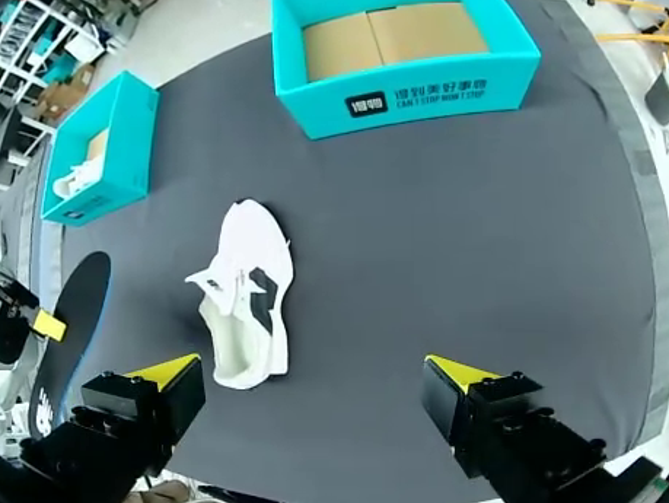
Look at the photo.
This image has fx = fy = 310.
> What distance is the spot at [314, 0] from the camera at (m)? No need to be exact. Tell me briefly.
The camera sees the spot at [314, 0] at a depth of 0.45 meters.
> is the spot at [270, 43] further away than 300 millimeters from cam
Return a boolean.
true
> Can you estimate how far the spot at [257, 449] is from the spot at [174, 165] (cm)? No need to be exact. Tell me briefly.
From the spot at [174, 165] to the spot at [257, 449] it is 60 centimeters.
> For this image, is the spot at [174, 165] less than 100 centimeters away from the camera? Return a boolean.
true
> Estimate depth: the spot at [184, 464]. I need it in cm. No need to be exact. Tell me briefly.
The spot at [184, 464] is at a depth of 50 centimeters.
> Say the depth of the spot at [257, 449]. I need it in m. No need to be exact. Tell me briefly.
The spot at [257, 449] sits 0.46 meters from the camera.
